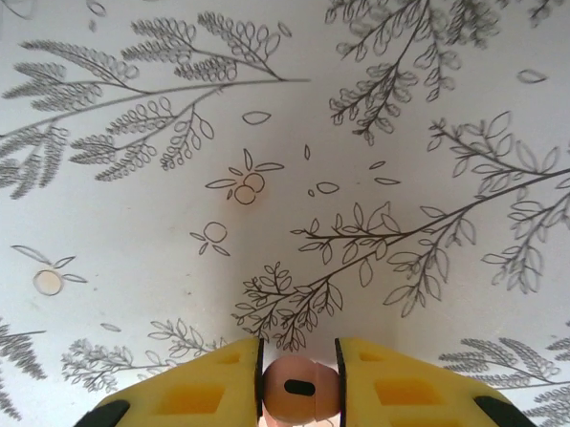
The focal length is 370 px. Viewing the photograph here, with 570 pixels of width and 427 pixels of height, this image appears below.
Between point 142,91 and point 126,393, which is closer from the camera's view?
point 126,393

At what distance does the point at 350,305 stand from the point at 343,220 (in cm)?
2.3

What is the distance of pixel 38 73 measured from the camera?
0.09 meters

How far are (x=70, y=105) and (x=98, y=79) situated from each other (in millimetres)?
10

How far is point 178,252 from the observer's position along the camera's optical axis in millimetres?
99

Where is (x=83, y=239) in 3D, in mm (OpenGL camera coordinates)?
(-54, -7, -102)

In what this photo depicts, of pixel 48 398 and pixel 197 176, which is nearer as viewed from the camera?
pixel 197 176

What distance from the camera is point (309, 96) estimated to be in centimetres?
8.5

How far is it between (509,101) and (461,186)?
0.068 ft

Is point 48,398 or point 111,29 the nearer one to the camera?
point 111,29

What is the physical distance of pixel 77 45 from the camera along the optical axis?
9.0cm

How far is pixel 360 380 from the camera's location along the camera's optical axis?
0.07 m

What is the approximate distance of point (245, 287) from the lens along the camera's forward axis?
9.9 centimetres

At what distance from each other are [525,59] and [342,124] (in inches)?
1.61

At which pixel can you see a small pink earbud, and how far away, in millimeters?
(295, 398), 89 millimeters

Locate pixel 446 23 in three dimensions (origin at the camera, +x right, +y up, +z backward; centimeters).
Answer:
(3.4, 4.1, -7.8)

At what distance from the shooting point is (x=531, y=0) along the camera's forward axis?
0.07 m

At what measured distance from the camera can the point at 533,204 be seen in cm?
8.4
